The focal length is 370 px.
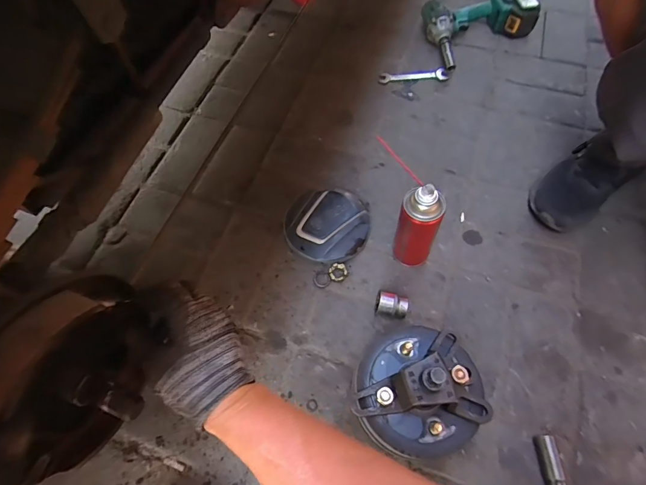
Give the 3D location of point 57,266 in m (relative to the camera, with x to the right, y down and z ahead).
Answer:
(-0.452, 0.040, 0.621)

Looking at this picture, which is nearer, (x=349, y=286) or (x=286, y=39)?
(x=349, y=286)

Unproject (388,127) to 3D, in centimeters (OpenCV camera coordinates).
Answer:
(13.5, -23.6, 77.0)

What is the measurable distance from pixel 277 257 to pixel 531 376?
1.402ft

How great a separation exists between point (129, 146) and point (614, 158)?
0.67 m

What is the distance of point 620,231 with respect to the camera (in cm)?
65.0

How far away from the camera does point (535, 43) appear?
2.970 feet

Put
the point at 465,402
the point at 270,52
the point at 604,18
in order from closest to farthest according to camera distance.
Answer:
the point at 465,402
the point at 604,18
the point at 270,52

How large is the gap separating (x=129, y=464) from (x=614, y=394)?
674 mm

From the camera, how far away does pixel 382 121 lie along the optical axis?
0.78 meters

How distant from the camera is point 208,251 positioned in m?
0.66

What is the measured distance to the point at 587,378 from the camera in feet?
1.78

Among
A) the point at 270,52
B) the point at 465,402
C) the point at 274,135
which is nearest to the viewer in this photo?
the point at 465,402

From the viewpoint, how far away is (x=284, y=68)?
0.86 m

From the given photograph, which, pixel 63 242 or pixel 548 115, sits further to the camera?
pixel 548 115

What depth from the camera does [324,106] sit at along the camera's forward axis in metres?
0.81

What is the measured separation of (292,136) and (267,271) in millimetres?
301

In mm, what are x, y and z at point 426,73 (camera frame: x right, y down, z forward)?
(234, -383, 851)

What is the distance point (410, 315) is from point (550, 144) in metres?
0.47

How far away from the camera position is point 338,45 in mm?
904

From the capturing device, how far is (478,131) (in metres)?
0.77

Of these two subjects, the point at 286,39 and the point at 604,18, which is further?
the point at 286,39

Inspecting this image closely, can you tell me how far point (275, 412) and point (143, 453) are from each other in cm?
32.8
